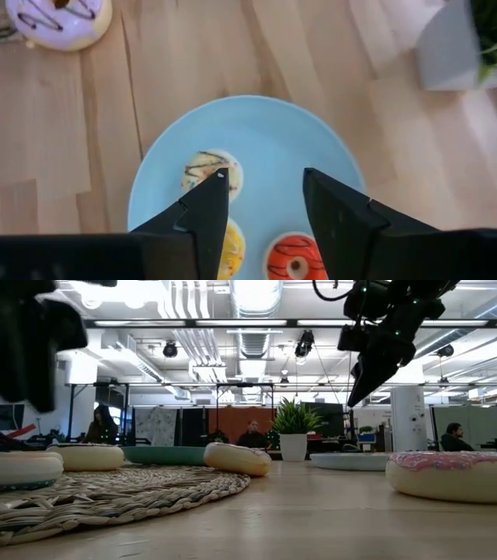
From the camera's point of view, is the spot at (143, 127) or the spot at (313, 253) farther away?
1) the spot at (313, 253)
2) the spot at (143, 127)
2
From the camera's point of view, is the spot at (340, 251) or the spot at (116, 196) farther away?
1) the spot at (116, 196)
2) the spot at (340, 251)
1
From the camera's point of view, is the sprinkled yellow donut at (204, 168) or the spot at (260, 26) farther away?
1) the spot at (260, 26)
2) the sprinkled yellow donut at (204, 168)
1
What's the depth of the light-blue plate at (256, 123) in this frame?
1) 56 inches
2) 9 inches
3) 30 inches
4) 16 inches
2
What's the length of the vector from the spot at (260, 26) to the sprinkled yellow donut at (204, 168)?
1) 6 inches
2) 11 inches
1
